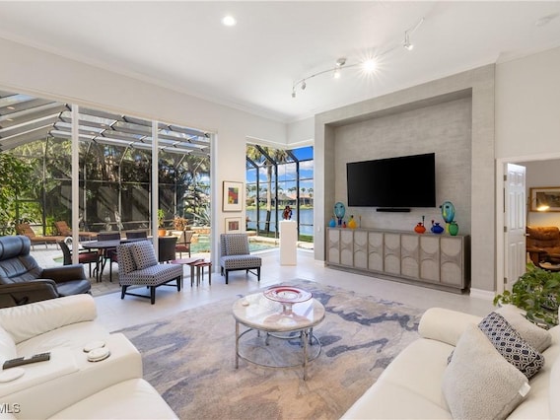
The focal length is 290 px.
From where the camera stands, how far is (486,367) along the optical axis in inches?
48.8

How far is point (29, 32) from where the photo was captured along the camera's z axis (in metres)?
3.32

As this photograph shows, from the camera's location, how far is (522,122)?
163 inches

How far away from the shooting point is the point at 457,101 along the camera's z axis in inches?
197

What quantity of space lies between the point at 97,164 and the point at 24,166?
0.93m

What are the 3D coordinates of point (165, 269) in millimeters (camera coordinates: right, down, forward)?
(-1718, 888, 4174)

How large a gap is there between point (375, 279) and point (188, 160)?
4.28m

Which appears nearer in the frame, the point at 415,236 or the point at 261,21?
the point at 261,21

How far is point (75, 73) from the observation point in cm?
390

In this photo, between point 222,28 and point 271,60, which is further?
point 271,60

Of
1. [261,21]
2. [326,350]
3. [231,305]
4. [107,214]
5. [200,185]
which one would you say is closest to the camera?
[326,350]

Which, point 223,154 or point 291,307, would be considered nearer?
point 291,307

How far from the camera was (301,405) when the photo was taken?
200 cm

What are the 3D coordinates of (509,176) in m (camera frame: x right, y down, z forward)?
(3.40, -0.49, 4.42)

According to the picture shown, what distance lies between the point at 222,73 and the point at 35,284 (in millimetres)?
3769

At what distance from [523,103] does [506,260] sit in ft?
7.40

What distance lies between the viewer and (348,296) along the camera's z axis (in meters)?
4.35

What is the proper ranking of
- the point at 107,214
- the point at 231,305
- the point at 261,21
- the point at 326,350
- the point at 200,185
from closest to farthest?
the point at 326,350 < the point at 261,21 < the point at 231,305 < the point at 107,214 < the point at 200,185

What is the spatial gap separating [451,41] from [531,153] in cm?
189

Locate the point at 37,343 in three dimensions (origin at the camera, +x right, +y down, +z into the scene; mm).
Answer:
(-1690, 931, 1912)

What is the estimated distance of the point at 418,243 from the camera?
5.01 metres

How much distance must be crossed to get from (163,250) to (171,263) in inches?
23.8

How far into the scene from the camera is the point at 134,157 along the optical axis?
4.93 meters
